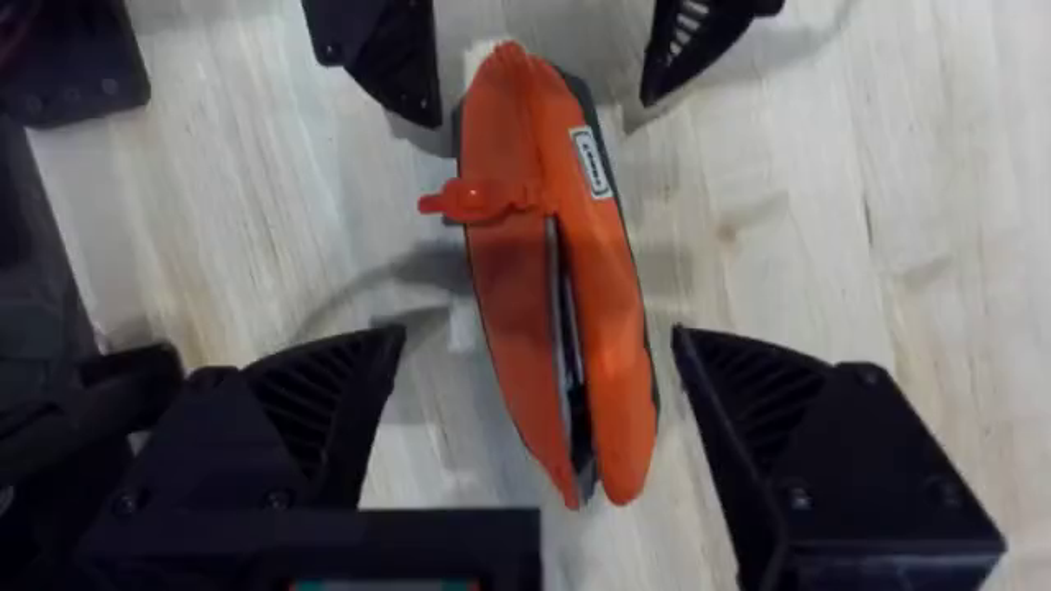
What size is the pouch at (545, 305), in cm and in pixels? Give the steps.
True size ≈ 24.4 cm
Edges: (477, 45), (594, 489)
Apparent size = √((594 - 477)² + (489 - 45)²) = 459 px
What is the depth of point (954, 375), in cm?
36.8
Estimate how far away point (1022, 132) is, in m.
0.354
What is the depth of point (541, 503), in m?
0.364
